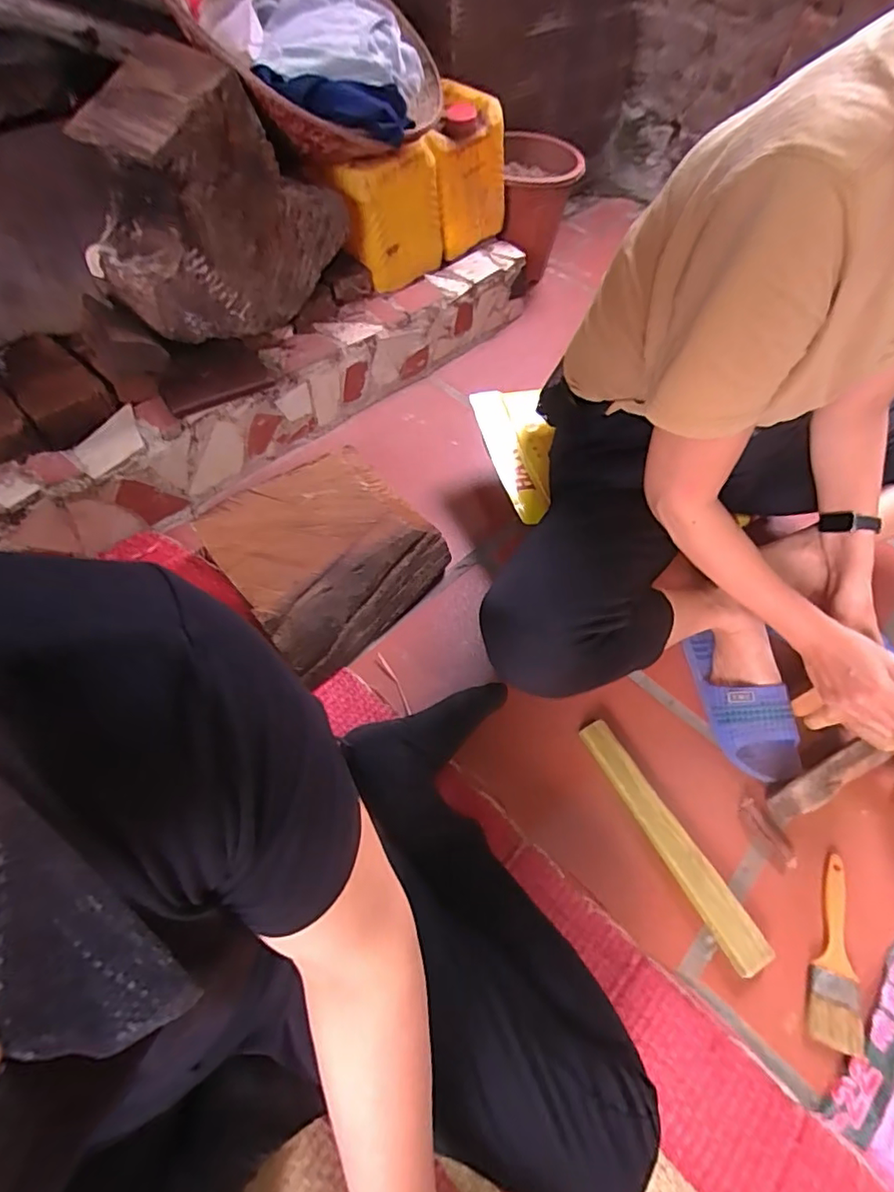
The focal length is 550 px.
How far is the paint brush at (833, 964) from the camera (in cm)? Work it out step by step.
Opposite edges: (835, 852), (835, 1052)
Actual size parallel to the image plane ≈ 20.8 cm
Size in pixels = 1052 - 852 = 200 px
Depth = focal length * actual size / size in pixels = 550 * 20.8 / 200 = 57.2 cm
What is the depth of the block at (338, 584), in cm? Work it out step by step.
Opposite edges: (233, 495), (356, 658)
Actual size parallel to the image plane ≈ 28.9 cm
Size in pixels = sqrt((356 - 233)^2 + (658 - 495)^2) = 204 px
Depth = focal length * actual size / size in pixels = 550 * 28.9 / 204 = 77.9 cm
